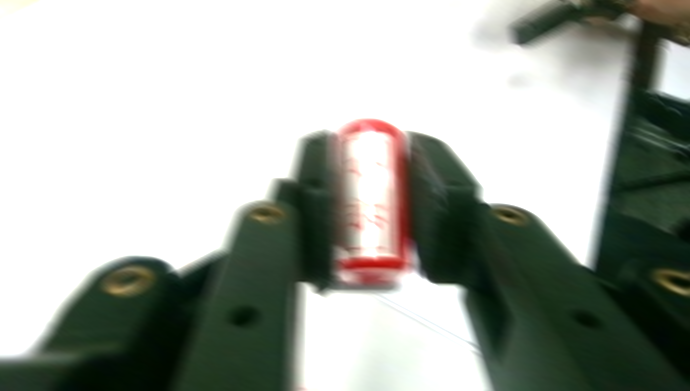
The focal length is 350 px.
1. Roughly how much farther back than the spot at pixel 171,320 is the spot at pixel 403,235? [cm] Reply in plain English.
About 3.3 cm.
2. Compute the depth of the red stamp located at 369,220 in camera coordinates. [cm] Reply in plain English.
I'd say 9.6 cm.
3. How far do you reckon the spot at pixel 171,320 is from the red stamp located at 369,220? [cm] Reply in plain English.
Around 5.2 cm, point to point.
